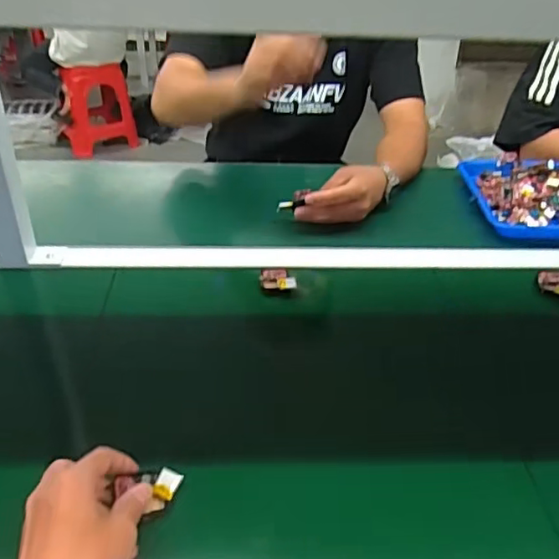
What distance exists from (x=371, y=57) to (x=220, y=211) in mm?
420

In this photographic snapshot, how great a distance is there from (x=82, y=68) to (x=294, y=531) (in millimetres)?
2504

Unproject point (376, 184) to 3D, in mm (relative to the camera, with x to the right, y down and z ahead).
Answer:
(137, -133, 807)

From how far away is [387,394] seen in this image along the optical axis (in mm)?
662

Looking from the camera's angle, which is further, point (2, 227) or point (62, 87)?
point (62, 87)

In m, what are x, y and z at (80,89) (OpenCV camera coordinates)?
(-0.891, -0.854, 2.579)

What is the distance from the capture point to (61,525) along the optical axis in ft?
1.17

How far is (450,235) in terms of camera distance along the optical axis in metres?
0.83

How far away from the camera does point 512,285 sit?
71.5cm

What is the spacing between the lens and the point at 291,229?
34.86 inches

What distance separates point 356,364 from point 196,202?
1.589 ft

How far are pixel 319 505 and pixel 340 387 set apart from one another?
13.1 cm

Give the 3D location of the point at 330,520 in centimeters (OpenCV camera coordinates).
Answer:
(5.5, 26.1, 62.2)

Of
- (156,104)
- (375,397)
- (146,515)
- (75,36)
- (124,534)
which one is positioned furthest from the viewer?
(75,36)

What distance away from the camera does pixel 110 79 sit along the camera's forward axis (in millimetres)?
2685

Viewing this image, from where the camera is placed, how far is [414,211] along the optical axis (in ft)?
2.88

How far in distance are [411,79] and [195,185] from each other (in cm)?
45.1

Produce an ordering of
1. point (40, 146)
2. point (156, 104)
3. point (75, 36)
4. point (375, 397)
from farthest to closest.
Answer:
point (40, 146) > point (75, 36) > point (156, 104) > point (375, 397)

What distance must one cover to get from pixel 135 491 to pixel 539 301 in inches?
20.94

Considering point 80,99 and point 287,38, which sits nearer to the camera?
point 287,38

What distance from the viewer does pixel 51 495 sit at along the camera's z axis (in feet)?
1.23

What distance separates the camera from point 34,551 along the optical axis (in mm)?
351

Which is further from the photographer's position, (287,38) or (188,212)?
(188,212)
